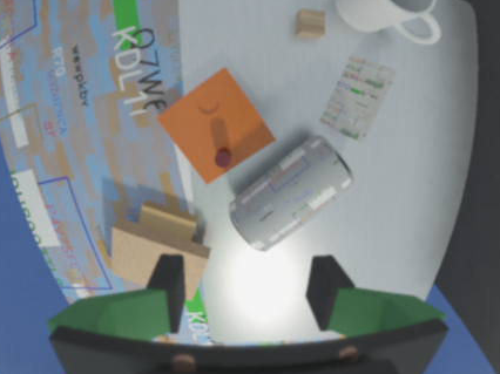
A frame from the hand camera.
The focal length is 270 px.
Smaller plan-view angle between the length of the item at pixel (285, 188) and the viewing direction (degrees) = 55
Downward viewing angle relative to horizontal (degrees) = 69
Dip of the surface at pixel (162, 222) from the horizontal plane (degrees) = 0
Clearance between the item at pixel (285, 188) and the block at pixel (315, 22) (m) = 0.101
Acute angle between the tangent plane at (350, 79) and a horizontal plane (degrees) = 48
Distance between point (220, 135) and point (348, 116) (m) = 0.134
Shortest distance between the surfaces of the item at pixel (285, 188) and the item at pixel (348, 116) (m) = 0.016
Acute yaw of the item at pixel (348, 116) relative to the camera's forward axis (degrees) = 30
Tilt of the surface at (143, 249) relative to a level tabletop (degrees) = 13
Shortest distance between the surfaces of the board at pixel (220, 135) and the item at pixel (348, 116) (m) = 0.052
